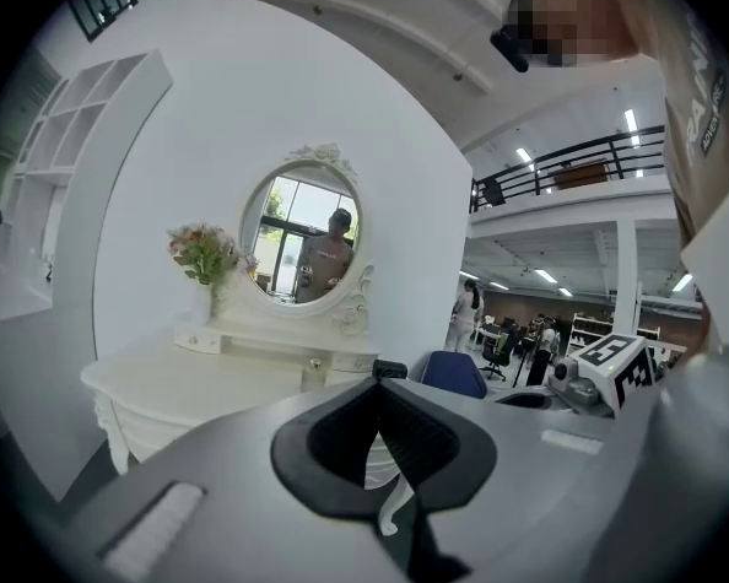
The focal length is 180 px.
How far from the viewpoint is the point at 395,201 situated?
783 millimetres

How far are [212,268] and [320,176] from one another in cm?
53.4

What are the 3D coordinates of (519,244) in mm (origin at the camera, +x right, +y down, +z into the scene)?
(2902, -888, 2772)

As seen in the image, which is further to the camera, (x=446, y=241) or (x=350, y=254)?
(x=446, y=241)

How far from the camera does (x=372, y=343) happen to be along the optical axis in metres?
0.799

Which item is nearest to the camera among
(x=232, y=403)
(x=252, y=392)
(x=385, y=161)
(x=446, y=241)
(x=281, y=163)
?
(x=232, y=403)

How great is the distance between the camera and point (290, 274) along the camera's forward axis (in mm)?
684

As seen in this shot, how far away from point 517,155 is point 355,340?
18.881 feet

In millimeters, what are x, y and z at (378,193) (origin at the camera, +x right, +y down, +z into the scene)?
(57, -425, 742)

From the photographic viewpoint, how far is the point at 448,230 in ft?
3.131

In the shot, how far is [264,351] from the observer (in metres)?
0.597

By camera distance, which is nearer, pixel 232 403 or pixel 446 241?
pixel 232 403

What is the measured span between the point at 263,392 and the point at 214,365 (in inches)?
7.39

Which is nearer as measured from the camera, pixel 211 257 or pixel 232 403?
pixel 232 403

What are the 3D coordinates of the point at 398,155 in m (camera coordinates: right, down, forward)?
(0.154, -0.654, 0.759)

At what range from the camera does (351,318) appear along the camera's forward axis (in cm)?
74.2

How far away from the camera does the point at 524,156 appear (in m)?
2.975

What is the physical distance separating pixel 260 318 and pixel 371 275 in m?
0.464

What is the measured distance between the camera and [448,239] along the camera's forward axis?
3.163ft

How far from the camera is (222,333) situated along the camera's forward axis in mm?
503

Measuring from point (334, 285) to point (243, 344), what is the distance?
0.399m

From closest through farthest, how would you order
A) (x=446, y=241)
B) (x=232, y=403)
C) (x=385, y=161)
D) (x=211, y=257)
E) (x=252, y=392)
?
(x=232, y=403)
(x=252, y=392)
(x=211, y=257)
(x=385, y=161)
(x=446, y=241)

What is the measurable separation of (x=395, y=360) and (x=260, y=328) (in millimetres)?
635
